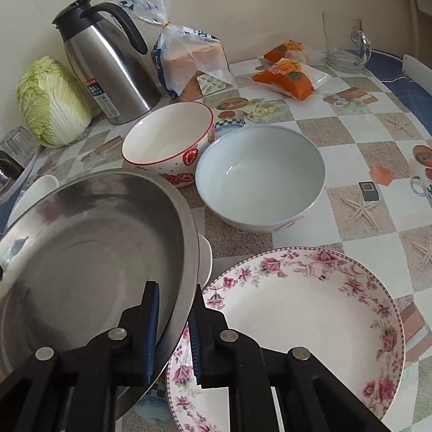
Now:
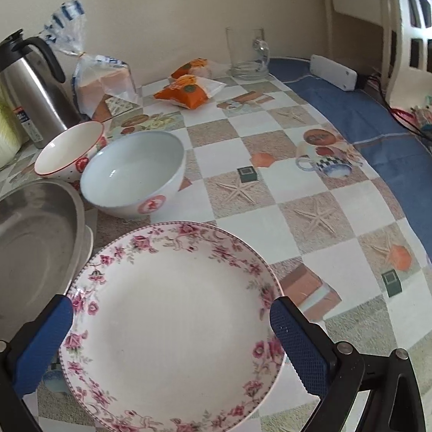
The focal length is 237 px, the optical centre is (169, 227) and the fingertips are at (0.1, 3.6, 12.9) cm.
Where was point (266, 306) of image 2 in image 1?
[385, 348]
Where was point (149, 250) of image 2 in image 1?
[278, 274]
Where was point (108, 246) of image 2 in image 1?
[234, 268]
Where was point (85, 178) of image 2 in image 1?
[200, 176]
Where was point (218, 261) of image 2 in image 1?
[348, 295]
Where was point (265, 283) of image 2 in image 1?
[390, 326]
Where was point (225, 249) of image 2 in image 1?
[358, 284]
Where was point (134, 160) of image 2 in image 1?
[254, 159]
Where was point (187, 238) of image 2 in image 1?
[321, 266]
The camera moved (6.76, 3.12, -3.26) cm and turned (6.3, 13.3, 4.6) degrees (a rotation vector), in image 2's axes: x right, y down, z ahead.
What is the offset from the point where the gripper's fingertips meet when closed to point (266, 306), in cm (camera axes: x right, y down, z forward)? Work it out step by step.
In image 1: (385, 348)
Lens distortion: too large to triangulate
Depth by eye ≈ 15.8 cm
Right of the camera ≈ 7.2 cm
Down from the camera ≈ 5.9 cm
From the fingertips = (right, down, depth) − fingertips = (7.2, 5.9, 15.8) − (0.1, 3.6, 12.9) = (7.1, 2.3, 2.9) cm
Between the fingers? no
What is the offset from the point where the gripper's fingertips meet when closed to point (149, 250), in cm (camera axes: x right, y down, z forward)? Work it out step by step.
In image 1: (278, 274)
Lens distortion: too large to triangulate
Depth by eye ≈ 21.9 cm
Right of the camera = (x − centre x) × depth / focal length = (149 − 169) × 21.9 / 237 = -1.8 cm
Down from the camera = (y − centre y) × depth / focal length = (250 − 227) × 21.9 / 237 = 2.1 cm
From the fingertips = (right, down, depth) − fingertips = (-1.8, 2.1, 21.9) − (0.1, 3.6, 12.9) = (-1.9, -1.5, 9.0) cm
Between the fingers? no
